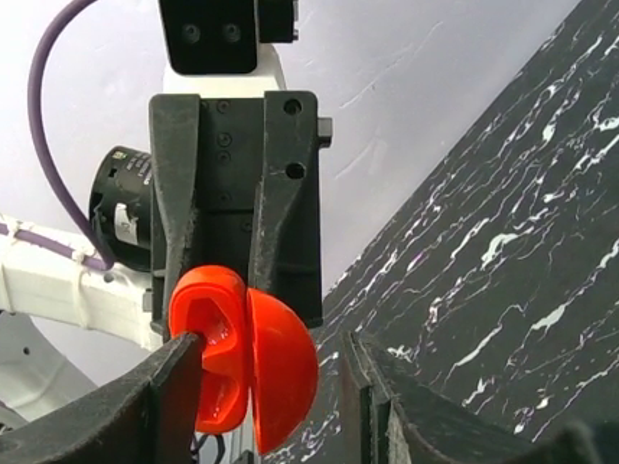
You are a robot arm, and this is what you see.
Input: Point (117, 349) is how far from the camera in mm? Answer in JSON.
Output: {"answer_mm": 850}
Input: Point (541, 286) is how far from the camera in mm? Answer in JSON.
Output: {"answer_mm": 430}
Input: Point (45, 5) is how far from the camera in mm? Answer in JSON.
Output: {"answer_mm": 691}
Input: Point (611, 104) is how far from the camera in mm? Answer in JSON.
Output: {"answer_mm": 507}
